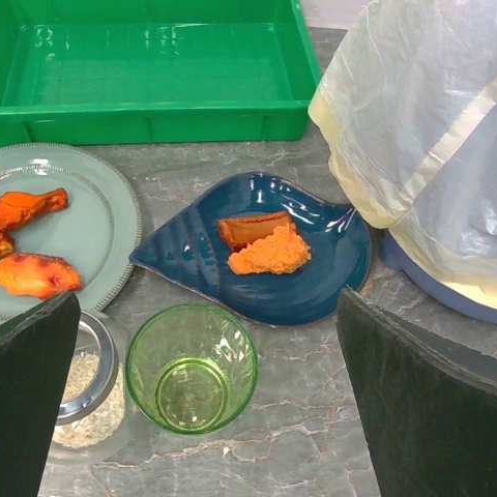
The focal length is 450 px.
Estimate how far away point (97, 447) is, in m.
0.319
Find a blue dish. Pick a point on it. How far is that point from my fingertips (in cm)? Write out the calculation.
Where the fingertips would meet: at (205, 301), depth ≈ 14.9 cm
Blue dish: at (183, 253), depth ≈ 40.7 cm
Ahead = object depth - fingertip depth = 40.7 - 14.9 = 25.8 cm
Right of the fingertips ≈ -2.2 cm
Down from the fingertips ≈ -1.4 cm
Straight-line distance = √(ahead² + right² + down²) = √(25.8² + (-2.2)² + (-1.4)²) = 25.9 cm
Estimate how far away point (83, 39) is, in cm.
58.1
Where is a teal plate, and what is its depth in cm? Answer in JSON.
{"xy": [88, 233], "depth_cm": 42.2}
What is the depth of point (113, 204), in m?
0.433
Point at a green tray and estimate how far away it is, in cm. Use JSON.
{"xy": [97, 71], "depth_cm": 55.3}
